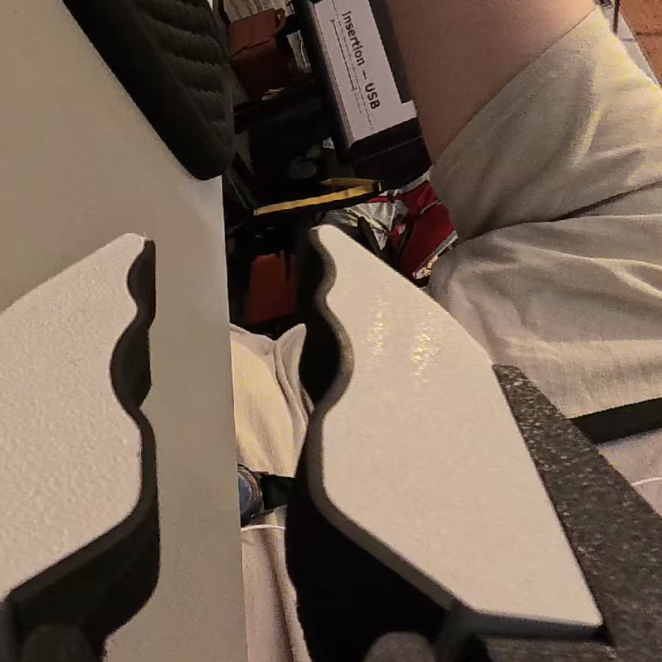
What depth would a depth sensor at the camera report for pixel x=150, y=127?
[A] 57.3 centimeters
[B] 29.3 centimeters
[B] 29.3 centimeters
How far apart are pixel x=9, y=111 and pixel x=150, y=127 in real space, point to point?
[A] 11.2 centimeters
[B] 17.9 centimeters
[A] 11.2 centimeters
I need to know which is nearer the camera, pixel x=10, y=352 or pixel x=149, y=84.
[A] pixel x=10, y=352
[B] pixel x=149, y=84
[A] pixel x=10, y=352
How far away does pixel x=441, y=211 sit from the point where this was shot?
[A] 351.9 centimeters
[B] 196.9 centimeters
[B] 196.9 centimeters
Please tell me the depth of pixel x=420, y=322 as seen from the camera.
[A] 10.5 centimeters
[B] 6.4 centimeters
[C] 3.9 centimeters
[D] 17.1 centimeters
[A] 10.5 centimeters
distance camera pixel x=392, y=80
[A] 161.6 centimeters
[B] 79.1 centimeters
[B] 79.1 centimeters
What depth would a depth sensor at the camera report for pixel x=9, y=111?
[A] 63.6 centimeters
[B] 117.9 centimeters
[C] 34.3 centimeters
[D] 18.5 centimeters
[D] 18.5 centimeters
